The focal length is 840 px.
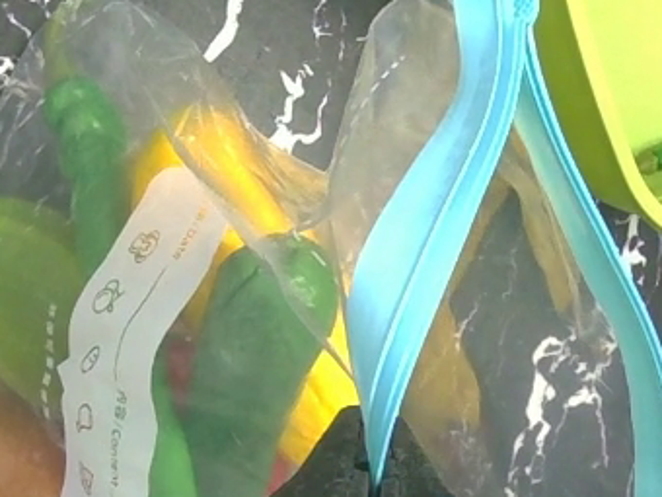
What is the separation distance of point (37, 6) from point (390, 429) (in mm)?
277

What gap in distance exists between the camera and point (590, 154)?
0.393m

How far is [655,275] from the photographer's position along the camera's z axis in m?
0.483

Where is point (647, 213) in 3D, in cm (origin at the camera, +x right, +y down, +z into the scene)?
(14.4, -1.6, 37.5)

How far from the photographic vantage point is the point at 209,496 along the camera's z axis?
0.646 feet

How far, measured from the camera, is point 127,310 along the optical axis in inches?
8.82

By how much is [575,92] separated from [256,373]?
0.245 m

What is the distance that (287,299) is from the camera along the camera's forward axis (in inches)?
7.45

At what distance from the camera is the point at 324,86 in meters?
0.394

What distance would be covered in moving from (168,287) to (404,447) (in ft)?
0.359

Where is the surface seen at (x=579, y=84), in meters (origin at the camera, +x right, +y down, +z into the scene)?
(0.109, -0.071, 0.371)

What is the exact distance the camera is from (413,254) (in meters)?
0.135

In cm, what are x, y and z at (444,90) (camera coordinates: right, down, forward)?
(2.1, -2.9, 15.7)

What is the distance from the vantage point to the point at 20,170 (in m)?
0.310

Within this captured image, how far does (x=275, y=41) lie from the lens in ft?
1.257
